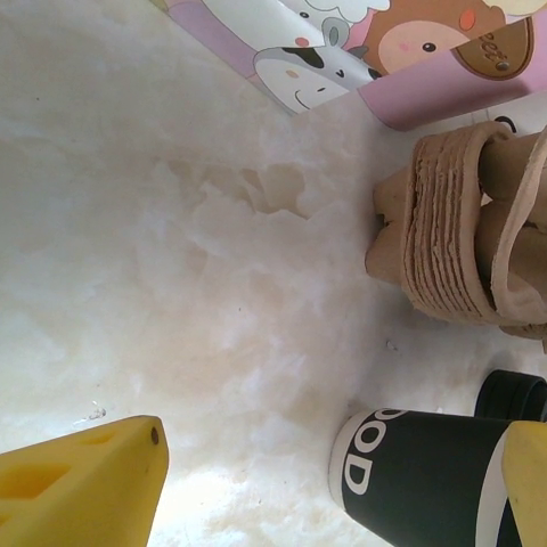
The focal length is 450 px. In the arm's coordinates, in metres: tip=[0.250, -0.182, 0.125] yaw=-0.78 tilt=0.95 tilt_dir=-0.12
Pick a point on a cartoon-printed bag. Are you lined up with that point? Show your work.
Cartoon-printed bag: at (308, 51)
Going straight down, the gripper lands at: (116, 378)
Gap right in the picture ≈ 0.050 m
Gap up in the picture ≈ 0.131 m
Picture right, in the arm's axes = (cos(yaw), sin(yaw)) = (cos(-0.78), sin(-0.78)) = (0.711, -0.703)
Picture up, in the arm's axes = (-sin(yaw), cos(yaw)) = (0.703, 0.711)
Move = gap right × picture right + gap up × picture up = 0.050 × (0.711, -0.703) + 0.131 × (0.703, 0.711) = (0.128, 0.058) m
Goal = tip + move = (0.250, -0.182) + (0.128, 0.058) = (0.378, -0.124) m
Length of the move = √(0.128² + 0.058²) = 0.141 m
Lined up (within 0.02 m)? 0.141 ≥ 0.02, so no
